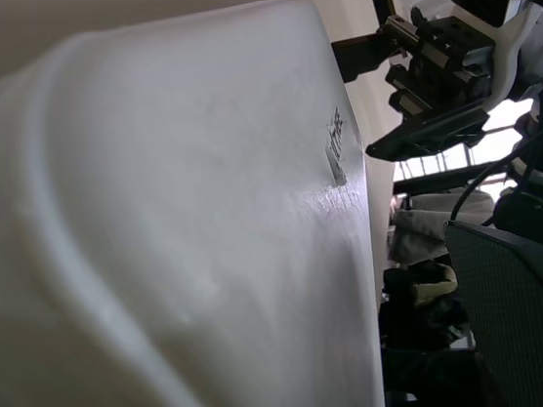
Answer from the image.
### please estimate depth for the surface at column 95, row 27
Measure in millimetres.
approximately 95 mm

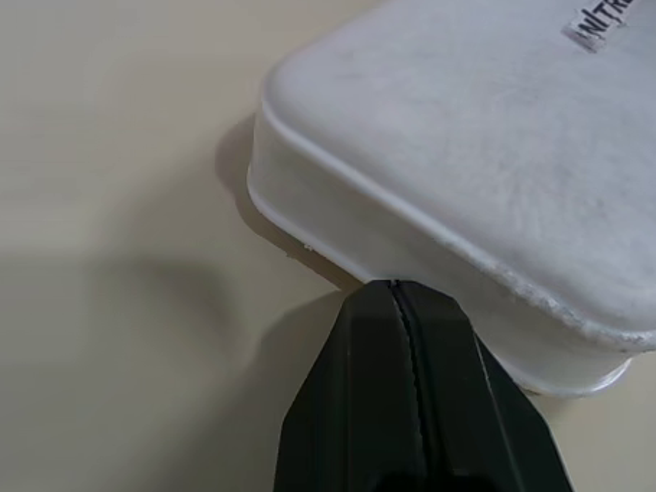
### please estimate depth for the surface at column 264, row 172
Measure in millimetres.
approximately 104 mm

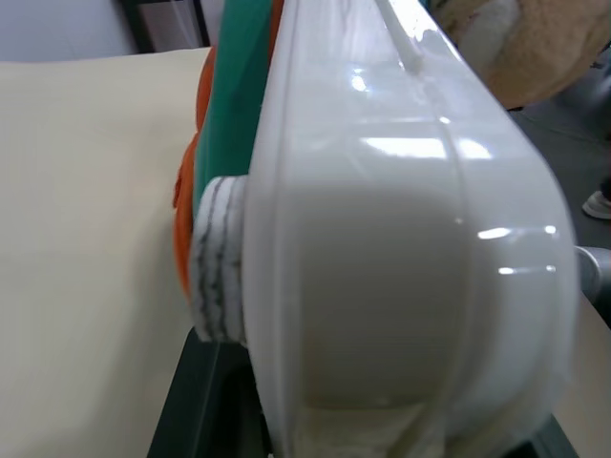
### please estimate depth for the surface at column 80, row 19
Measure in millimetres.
approximately 832 mm

